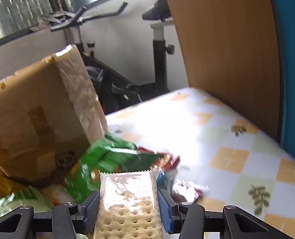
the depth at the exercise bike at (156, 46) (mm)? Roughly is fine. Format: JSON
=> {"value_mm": 1006}
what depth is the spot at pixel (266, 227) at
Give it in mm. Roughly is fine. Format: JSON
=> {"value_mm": 63}
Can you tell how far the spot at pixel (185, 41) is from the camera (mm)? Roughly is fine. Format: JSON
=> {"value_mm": 605}
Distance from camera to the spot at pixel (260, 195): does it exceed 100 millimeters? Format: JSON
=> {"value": true}
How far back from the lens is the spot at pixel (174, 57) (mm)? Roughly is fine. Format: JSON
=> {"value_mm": 1171}
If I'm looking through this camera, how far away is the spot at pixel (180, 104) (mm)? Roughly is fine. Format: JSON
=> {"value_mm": 536}
